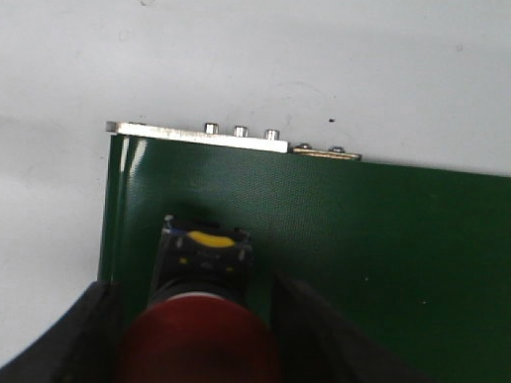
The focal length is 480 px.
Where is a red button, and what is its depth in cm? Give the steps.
Location: (197, 375)
Opposite edges: (116, 375), (278, 375)
Apparent size = 278 - 116 = 162 px
Actual size ~ 3.7 cm
Distance = focal length * actual size / apparent size = 480 * 3.7 / 162 = 11.0 cm
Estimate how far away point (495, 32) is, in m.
0.282
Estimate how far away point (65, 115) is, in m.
0.277
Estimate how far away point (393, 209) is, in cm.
21.9
